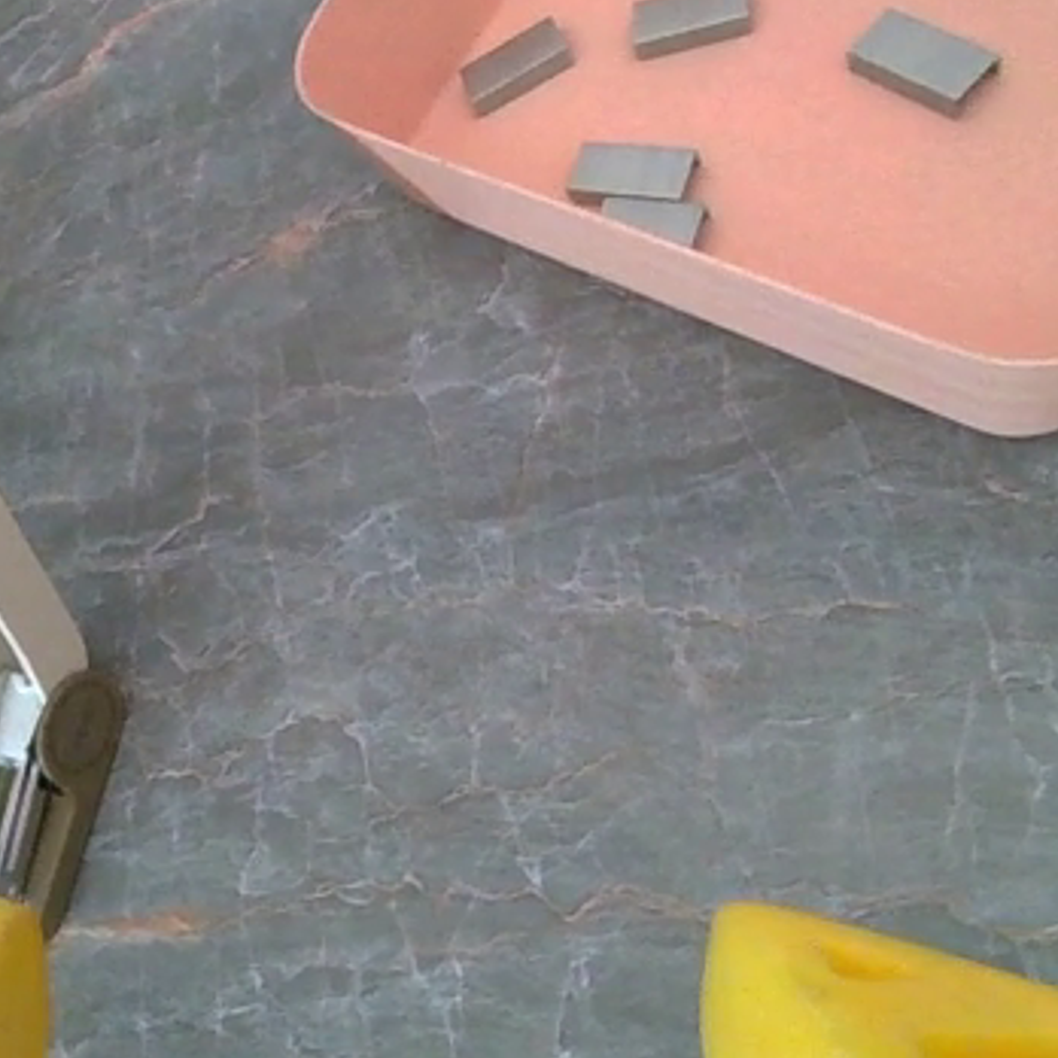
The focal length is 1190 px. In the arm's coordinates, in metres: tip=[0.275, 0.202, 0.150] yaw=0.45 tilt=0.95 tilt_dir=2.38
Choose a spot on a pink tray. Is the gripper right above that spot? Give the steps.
Pink tray: at (983, 262)
Where the gripper would land: (718, 996)
Offset right in the picture ≈ 0.066 m
Offset up in the picture ≈ 0.129 m
Picture right, in the arm's axes = (cos(yaw), sin(yaw)) = (cos(0.45), sin(0.45)) = (0.900, 0.435)
Picture up, in the arm's axes = (-sin(yaw), cos(yaw)) = (-0.435, 0.900)
Move = offset right · picture right + offset up · picture up = 0.066 · (0.900, 0.435) + 0.129 · (-0.435, 0.900) = (0.003, 0.145) m
Target = tip + move = (0.275, 0.202) + (0.003, 0.145) = (0.278, 0.347) m
Length of the move = √(0.003² + 0.145²) = 0.145 m
Lined up (within 0.02 m)? 0.145 ≥ 0.02, so no
